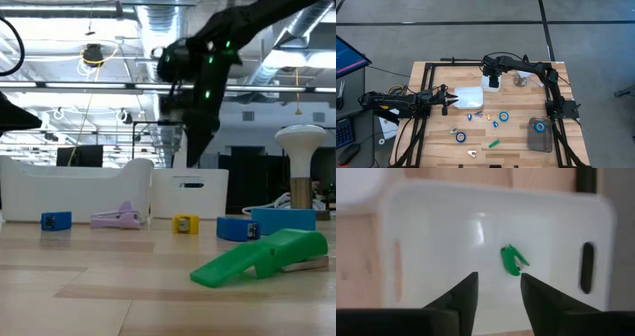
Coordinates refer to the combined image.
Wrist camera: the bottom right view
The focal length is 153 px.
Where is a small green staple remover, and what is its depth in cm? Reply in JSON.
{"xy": [513, 260], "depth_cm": 19.4}
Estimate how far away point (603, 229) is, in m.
0.147
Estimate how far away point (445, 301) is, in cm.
6.6
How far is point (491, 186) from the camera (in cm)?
20.1
